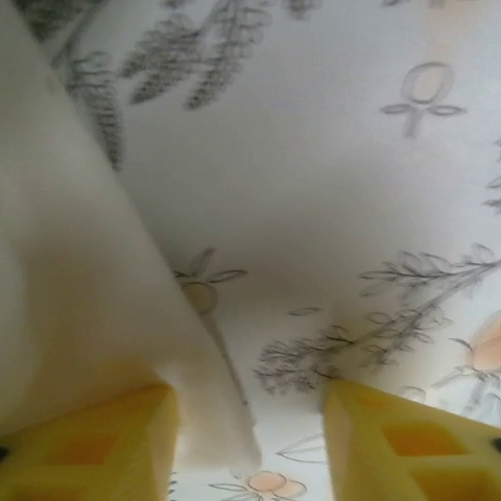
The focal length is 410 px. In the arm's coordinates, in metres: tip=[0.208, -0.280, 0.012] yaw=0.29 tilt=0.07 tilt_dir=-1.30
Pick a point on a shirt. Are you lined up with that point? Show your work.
Shirt: at (7, 261)
Where the gripper would land: (248, 399)
Error right in the picture ~ -0.039 m
Error up in the picture ~ 0.043 m
Picture right, in the arm's axes = (cos(yaw), sin(yaw)) = (cos(0.29), sin(0.29)) = (0.958, 0.286)
Picture up, in the arm's axes = (-sin(yaw), cos(yaw)) = (-0.286, 0.958)
Move = error right * picture right + error up * picture up = -0.039 * (0.958, 0.286) + 0.043 * (-0.286, 0.958) = (-0.050, 0.030) m
Target = tip + move = (0.208, -0.280) + (-0.050, 0.030) = (0.158, -0.250) m
Distance to move = sqrt((-0.050)**2 + 0.030**2) = 0.058 m
Lined up (within 0.02 m)? 0.058 >= 0.02, so no
